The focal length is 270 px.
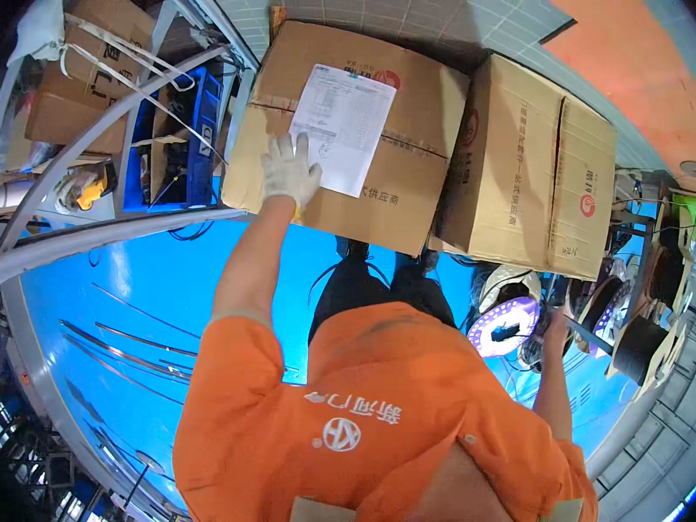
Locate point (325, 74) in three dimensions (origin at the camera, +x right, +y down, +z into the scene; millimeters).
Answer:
(-57, -446, 529)

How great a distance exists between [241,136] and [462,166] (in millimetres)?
587

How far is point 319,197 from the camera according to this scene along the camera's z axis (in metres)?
0.615

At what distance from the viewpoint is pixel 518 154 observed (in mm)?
517

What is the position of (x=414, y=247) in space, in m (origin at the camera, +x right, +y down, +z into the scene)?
(0.166, -0.034, 0.656)

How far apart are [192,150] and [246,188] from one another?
26.7 centimetres

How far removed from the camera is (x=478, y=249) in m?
0.558

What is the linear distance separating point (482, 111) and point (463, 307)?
1.048m

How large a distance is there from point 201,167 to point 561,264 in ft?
3.661

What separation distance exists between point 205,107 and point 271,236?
64.9cm

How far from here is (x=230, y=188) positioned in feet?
1.974

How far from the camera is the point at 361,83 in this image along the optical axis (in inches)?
21.14

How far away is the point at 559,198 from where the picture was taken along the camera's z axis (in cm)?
54.9

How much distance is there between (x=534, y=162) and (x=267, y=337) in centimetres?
69.9

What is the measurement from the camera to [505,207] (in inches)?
21.38

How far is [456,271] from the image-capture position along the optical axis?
126.1 cm

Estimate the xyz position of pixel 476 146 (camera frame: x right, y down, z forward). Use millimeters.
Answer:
(306, -273, 543)

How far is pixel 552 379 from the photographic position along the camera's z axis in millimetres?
360
